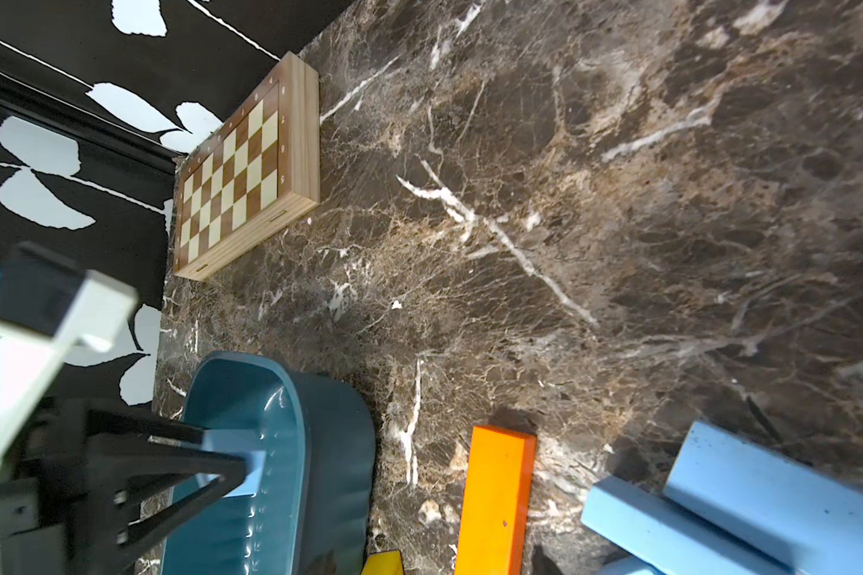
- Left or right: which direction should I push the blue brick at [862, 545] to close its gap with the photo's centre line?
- Left
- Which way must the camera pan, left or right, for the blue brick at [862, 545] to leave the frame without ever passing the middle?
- Left
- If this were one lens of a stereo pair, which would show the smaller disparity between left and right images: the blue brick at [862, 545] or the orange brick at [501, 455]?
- The orange brick
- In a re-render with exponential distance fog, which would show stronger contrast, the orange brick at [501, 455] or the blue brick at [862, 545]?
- The blue brick
